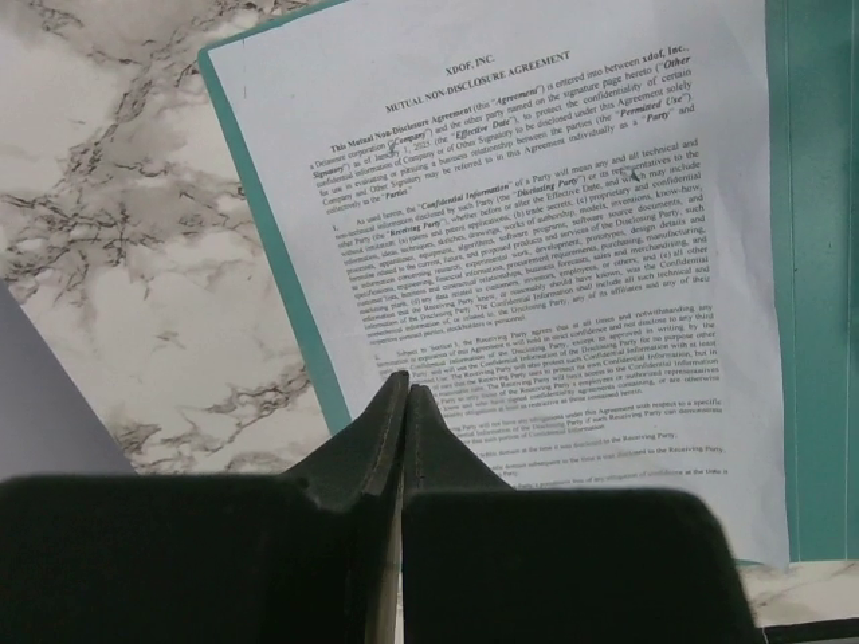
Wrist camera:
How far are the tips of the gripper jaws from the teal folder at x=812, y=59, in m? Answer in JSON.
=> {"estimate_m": 0.188}
